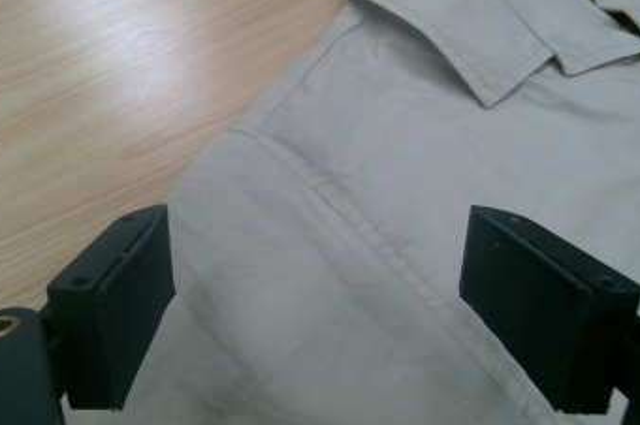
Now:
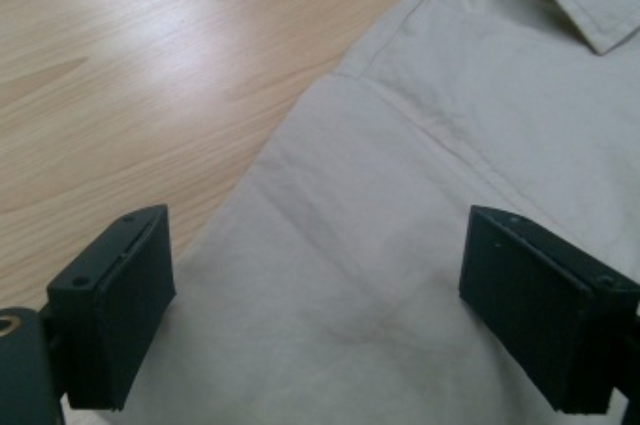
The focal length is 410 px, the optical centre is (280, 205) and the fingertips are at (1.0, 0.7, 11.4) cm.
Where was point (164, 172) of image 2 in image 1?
[56, 235]
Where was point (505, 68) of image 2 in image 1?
[397, 123]
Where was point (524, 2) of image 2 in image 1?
[421, 56]
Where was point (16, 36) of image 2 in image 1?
out of view
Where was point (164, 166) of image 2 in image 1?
[57, 229]
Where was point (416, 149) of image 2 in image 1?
[303, 210]
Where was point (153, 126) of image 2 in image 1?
[50, 186]
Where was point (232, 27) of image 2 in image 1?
[139, 79]
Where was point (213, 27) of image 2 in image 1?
[120, 79]
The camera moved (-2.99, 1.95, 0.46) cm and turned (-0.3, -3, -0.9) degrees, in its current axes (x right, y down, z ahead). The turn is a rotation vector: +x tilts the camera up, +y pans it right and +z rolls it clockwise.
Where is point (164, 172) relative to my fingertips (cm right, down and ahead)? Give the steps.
Match in image 1: (56, 235)
Lens distortion: small
With the camera's turn undone = (56, 235) rotated by (0.3, 3, 0.9) degrees = (83, 229)
Disparity in x = 83 - 164 = -81 px
Pixels from centre = 83 - 280 = -197 px
Depth = (focal length × move right - pixels from centre × move ahead) / disparity = (410 × (-2.99) - (-197) × 0.46) / (-81) = (-1225.9 - (-90.62)) / (-81) = -1135.28 / (-81) = 14.0 cm
Right of the camera = (x - centre x) × depth / focal length = (164 - 280) × 14.0 / 410 = -4.0 cm
Down from the camera = (y - centre y) × depth / focal length = (172 - 205) × 14.0 / 410 = -1.1 cm
From the fingertips = (right, down, depth) - fingertips = (-4.0, -1.1, 14.0) - (1.0, 0.7, 11.4) = (-5.0, -1.8, 2.6) cm
Would closing now pinch that exact spot? no
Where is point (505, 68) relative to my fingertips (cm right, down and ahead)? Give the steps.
Match in image 1: (397, 123)
Lens distortion: small
With the camera's turn undone = (397, 123) rotated by (0.3, 3, 0.9) degrees = (422, 121)
Disparity in x = 422 - 505 = -83 px
Pixels from centre = 422 - 280 = 142 px
Depth = (focal length × move right - pixels from centre × move ahead) / disparity = (410 × (-2.99) - 142 × 0.46) / (-83) = (-1225.9 - 65.32) / (-83) = -1291.22 / (-83) = 15.6 cm
Right of the camera = (x - centre x) × depth / focal length = (505 - 280) × 15.6 / 410 = 8.6 cm
Down from the camera = (y - centre y) × depth / focal length = (68 - 205) × 15.6 / 410 = -5.2 cm
From the fingertips = (right, down, depth) - fingertips = (8.6, -5.2, 15.6) - (1.0, 0.7, 11.4) = (7.6, -5.9, 4.2) cm
Would closing now pinch that exact spot? no
